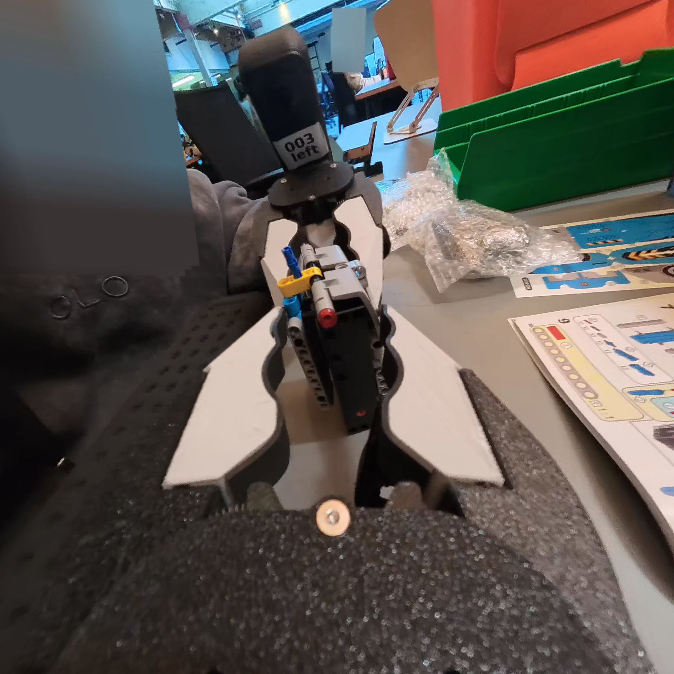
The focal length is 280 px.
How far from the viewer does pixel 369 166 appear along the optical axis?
0.663 m

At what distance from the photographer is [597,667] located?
0.120 ft

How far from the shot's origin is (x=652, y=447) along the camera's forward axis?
13.6cm

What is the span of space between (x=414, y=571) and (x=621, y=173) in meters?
0.490

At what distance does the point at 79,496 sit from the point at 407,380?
0.248 metres

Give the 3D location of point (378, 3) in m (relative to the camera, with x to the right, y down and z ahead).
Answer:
(0.644, -5.118, 4.342)

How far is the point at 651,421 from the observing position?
14.7cm

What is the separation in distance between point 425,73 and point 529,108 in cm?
66.1

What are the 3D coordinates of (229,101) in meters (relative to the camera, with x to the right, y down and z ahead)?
(-0.448, -0.975, 1.174)

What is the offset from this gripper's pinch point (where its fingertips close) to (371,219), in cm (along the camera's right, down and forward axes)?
(2.5, -6.6, 4.3)

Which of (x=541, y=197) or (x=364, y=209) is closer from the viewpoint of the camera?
(x=364, y=209)

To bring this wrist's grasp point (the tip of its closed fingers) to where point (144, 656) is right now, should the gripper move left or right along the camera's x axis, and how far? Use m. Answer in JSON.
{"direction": "left", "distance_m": 0.025}

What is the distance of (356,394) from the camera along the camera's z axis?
17.0cm

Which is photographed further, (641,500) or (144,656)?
(641,500)

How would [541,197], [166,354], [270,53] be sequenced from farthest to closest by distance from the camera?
[541,197] > [166,354] > [270,53]

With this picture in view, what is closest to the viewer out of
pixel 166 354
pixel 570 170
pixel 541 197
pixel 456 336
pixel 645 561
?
pixel 645 561

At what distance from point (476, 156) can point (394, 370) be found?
34.6 cm

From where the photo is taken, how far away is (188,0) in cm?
441.2

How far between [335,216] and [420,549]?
0.201 m

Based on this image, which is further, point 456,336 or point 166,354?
point 166,354

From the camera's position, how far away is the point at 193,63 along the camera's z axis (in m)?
4.956

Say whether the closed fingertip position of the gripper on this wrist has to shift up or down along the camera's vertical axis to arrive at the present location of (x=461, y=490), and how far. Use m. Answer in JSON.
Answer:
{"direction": "down", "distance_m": 0.047}

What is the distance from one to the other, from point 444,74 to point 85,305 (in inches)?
33.62

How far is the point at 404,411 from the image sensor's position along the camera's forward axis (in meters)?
0.078

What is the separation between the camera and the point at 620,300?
0.741ft

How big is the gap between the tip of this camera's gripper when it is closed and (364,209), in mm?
93

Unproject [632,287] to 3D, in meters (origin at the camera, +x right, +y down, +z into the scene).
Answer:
(0.242, -0.041, 0.232)
